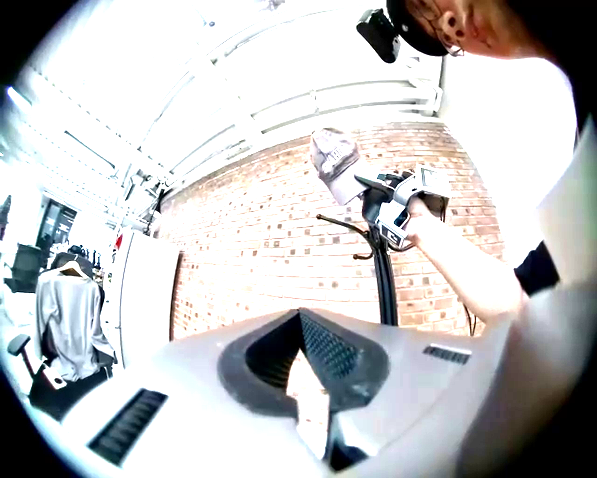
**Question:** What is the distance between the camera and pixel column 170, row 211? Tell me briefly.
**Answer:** 1805 mm or so.

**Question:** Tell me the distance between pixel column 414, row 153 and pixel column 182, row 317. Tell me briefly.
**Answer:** ~2416 mm

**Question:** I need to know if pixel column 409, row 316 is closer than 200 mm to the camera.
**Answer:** no

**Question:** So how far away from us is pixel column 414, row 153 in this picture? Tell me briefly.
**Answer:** About 767 mm.

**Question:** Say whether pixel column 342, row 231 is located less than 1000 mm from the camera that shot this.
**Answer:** yes

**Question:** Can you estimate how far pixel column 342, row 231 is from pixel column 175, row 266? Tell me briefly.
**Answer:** Estimated: 1586 mm.

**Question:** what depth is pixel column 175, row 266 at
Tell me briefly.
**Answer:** Roughly 1152 mm from the viewpoint.

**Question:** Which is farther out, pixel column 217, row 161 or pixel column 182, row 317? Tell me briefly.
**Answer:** pixel column 217, row 161

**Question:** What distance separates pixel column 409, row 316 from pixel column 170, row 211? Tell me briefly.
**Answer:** Around 3050 mm, point to point.

